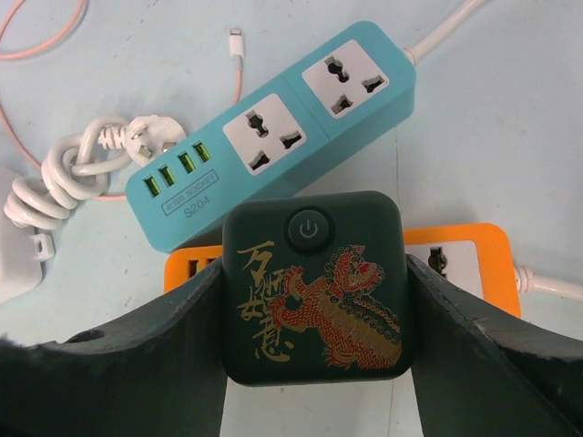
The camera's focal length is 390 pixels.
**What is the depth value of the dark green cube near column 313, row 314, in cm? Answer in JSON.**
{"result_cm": 10.9}

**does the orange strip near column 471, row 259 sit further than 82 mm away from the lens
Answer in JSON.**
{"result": true}

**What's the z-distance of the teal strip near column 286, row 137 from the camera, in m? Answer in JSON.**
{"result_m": 0.196}

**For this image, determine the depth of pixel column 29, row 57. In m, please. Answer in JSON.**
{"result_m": 0.292}

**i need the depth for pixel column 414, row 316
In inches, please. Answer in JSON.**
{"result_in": 4.7}

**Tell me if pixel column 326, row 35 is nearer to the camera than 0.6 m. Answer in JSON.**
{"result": true}

